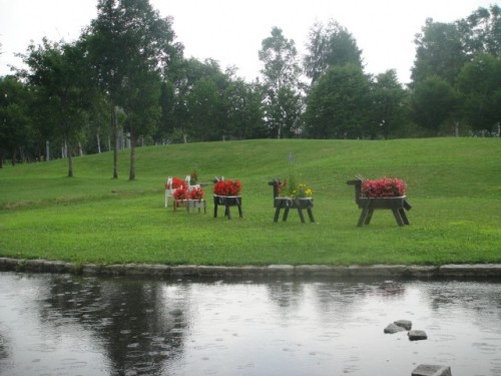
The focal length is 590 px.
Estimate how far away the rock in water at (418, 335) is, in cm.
677.3
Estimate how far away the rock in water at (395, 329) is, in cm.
709.8
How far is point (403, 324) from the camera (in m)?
7.250
